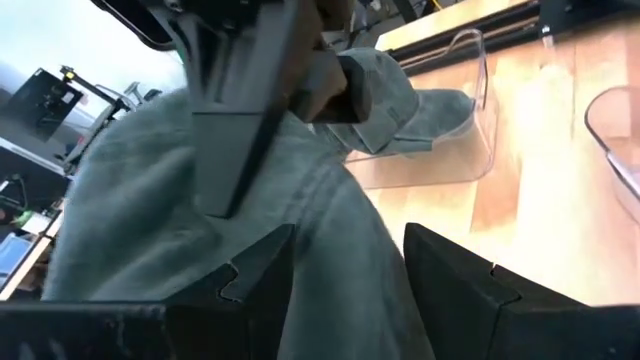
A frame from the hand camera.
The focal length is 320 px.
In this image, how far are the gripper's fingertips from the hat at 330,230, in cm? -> 0.9 cm.
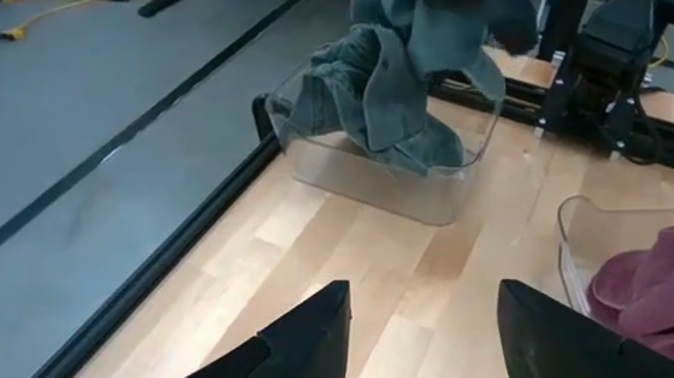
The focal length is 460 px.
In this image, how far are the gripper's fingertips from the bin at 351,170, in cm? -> 43.5 cm.
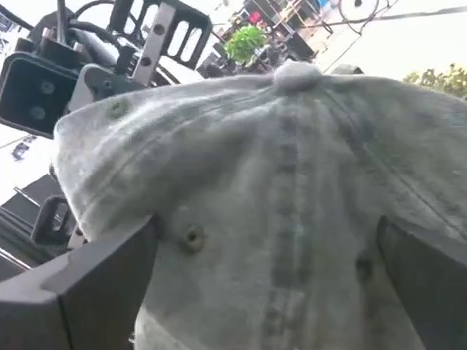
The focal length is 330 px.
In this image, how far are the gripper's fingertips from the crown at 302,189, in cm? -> 2.0 cm.
